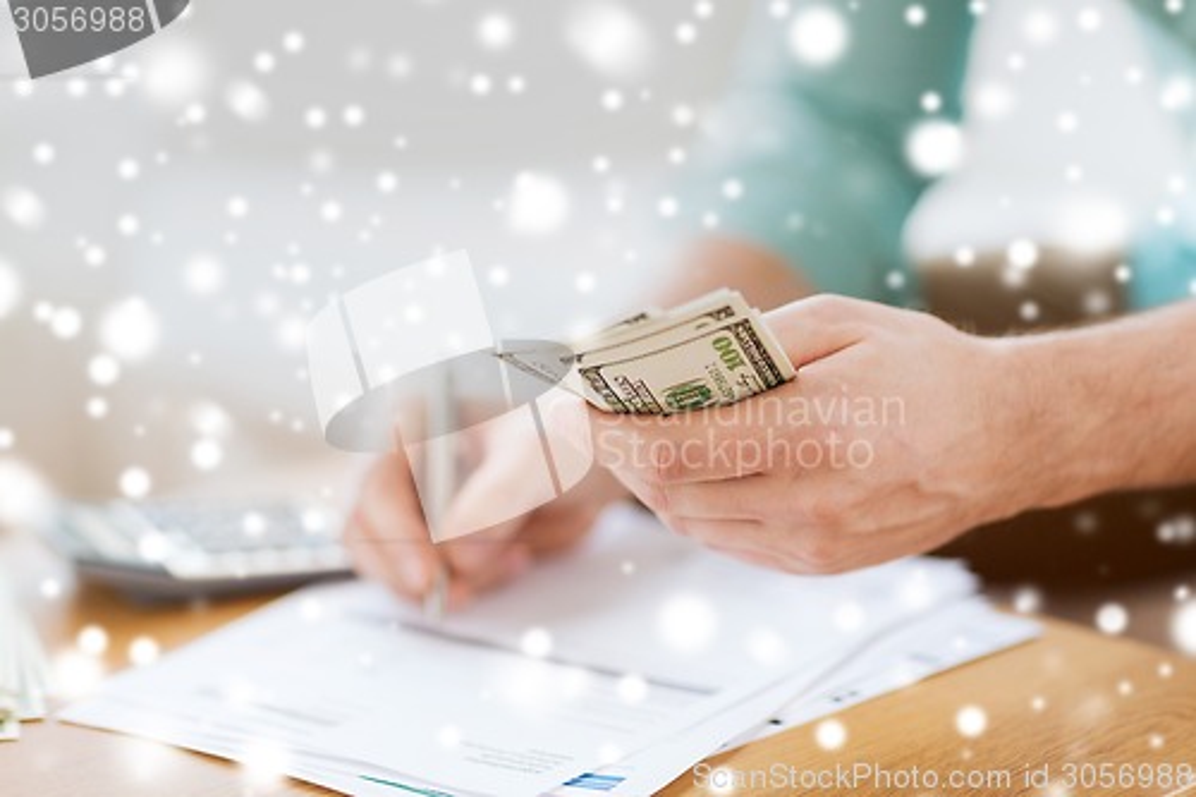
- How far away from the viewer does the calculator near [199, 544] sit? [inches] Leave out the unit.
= 31.7
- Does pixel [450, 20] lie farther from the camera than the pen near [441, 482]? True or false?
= True
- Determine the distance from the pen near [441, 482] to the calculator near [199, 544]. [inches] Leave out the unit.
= 4.4
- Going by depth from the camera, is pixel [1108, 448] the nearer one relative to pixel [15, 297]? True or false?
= True
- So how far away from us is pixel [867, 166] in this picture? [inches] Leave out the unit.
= 36.7
